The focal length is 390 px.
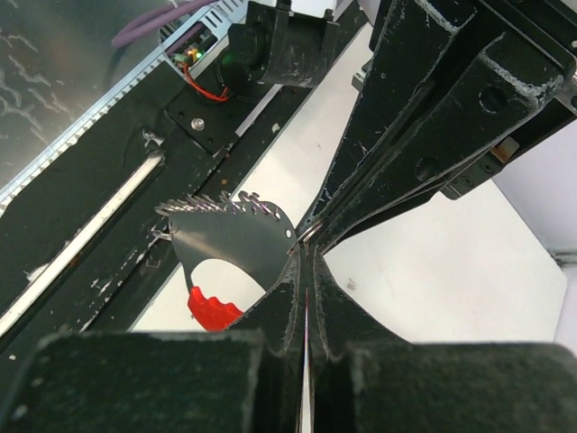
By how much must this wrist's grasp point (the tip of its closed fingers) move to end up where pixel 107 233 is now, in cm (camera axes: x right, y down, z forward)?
(-18.1, -0.1, 23.5)

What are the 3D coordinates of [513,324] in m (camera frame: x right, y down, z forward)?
(0.419, 0.201, 0.696)

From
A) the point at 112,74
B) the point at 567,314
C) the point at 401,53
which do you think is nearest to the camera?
the point at 401,53

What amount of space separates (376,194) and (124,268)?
0.315 meters

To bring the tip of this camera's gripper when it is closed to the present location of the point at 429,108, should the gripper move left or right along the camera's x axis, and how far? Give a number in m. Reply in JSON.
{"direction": "right", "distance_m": 0.039}

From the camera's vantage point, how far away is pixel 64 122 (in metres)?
0.373

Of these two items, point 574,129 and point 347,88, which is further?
point 574,129

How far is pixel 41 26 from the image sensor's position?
0.373 metres

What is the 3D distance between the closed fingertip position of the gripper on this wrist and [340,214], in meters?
0.023

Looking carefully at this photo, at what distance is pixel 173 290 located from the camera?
410 mm

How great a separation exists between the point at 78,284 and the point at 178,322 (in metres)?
0.101

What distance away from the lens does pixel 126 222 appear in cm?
39.2

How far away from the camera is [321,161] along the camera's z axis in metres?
0.524

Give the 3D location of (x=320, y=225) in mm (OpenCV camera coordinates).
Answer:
(13, 4, 161)

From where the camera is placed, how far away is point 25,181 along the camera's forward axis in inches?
13.94

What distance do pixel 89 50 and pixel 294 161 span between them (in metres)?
0.251

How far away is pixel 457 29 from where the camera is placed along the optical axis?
0.099 m

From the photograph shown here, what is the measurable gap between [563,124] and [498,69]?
44 millimetres

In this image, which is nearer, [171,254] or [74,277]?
[74,277]

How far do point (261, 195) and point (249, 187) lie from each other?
1.7 centimetres

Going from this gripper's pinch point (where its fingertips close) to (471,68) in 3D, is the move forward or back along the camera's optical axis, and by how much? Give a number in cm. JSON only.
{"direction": "back", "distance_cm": 4.8}

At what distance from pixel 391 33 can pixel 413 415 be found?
0.111 meters

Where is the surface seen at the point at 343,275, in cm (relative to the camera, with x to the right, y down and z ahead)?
(7.5, 7.9, 51.9)

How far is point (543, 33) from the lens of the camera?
0.096 metres

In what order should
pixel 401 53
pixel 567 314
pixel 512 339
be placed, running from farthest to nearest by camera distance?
pixel 567 314
pixel 512 339
pixel 401 53

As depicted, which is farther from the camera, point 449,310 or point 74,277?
point 449,310

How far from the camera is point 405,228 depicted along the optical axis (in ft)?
1.923
